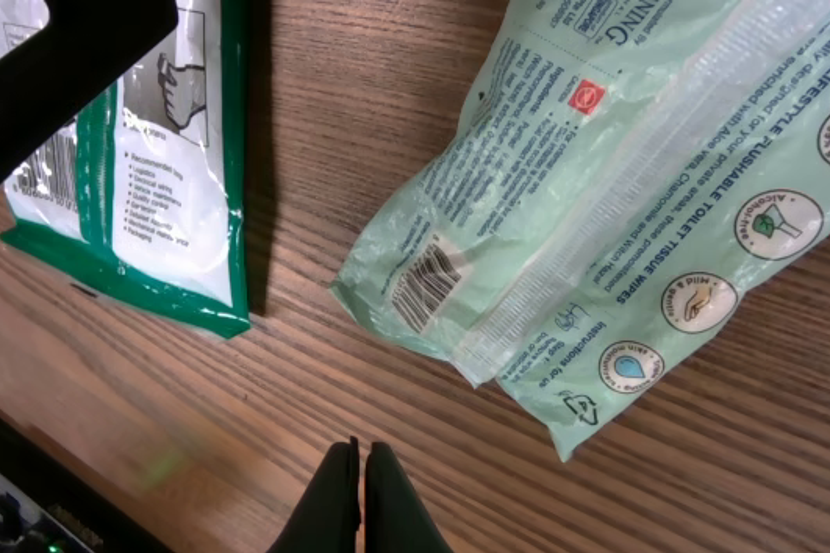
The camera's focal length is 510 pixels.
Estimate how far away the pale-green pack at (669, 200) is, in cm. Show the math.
Actual size ≈ 7.1 cm
Edge pixels: (478, 73), (777, 273)
Size in the image = √((777 - 478)² + (273 - 73)²) = 360 px
Depth = focal length · actual size / size in the image = 510 · 7.1 / 360 = 10.1 cm
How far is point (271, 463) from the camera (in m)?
0.223
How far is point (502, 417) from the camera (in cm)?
15.8
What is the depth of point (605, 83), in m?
0.094
